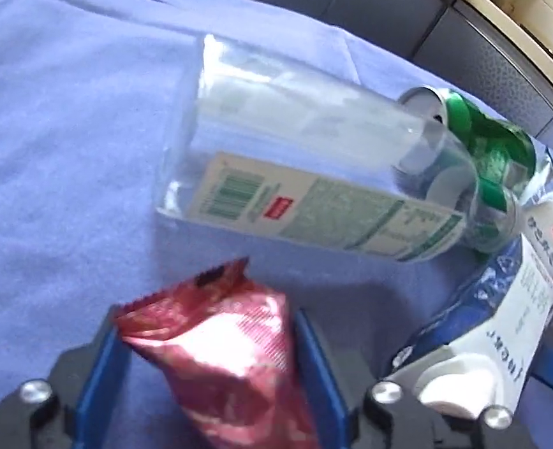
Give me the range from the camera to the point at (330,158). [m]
0.125 m
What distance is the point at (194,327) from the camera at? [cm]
9.7 cm
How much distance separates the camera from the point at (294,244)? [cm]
16.7 cm
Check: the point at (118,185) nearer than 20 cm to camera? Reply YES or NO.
YES
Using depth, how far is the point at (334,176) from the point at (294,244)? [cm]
4.8 cm
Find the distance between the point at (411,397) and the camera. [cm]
7.7 cm
